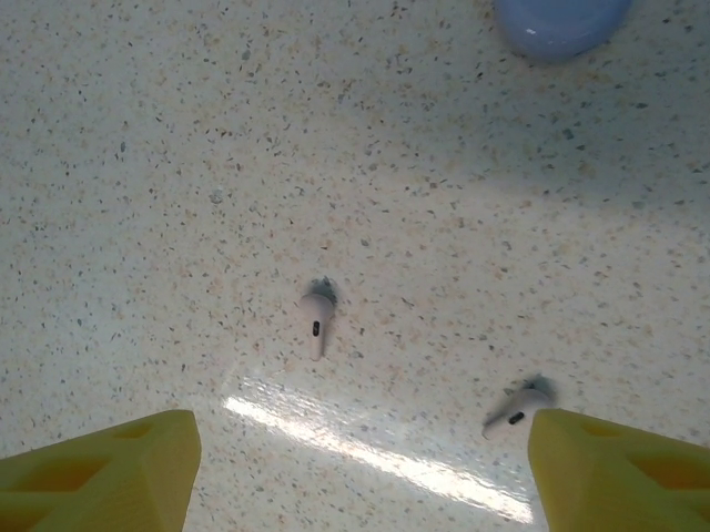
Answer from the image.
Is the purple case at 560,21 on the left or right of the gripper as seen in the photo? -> Right, no doubt.
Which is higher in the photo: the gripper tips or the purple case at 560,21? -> The purple case at 560,21 is higher in the photo.
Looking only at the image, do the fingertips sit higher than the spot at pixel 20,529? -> Yes.
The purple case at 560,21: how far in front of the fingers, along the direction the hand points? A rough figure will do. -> The purple case at 560,21 is 5 inches ahead.
